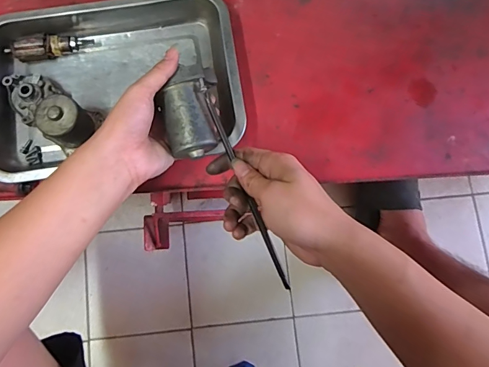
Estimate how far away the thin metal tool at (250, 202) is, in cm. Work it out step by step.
Edge pixels: (205, 95), (288, 290)
Actual size across the view ≈ 21.7 cm
Size in pixels = √((288 - 205)² + (290 - 95)²) = 212 px
Focal length ≈ 400 px
Distance from the camera = focal length × actual size / size in pixels = 400 × 21.7 / 212 = 40.9 cm
